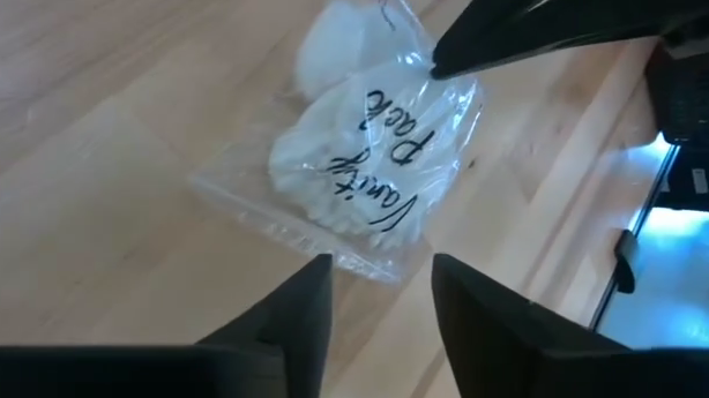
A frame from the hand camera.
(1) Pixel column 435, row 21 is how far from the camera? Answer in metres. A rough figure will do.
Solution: 0.18 metres
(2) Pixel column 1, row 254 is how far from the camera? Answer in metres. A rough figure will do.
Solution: 0.10 metres
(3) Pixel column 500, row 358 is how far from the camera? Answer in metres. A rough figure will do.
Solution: 0.07 metres
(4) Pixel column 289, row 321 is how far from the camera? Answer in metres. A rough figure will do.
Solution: 0.06 metres
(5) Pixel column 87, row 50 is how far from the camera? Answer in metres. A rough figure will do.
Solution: 0.10 metres
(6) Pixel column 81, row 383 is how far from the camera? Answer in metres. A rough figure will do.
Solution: 0.03 metres
